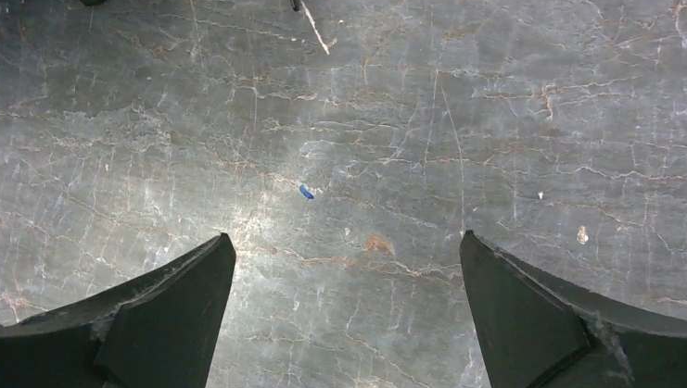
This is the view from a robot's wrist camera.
In camera coordinates, the spot at (107, 69) has a depth of 310 millimetres.
The camera sees the spot at (423, 34) at a depth of 265 millimetres.
The direct distance between the spot at (337, 163) and the spot at (665, 221) works out to 201 millimetres.
The distance between the camera and the spot at (615, 15) comes out to 243 millimetres.
The estimated distance from the spot at (615, 15) to the spot at (423, 34) is 117 millimetres.
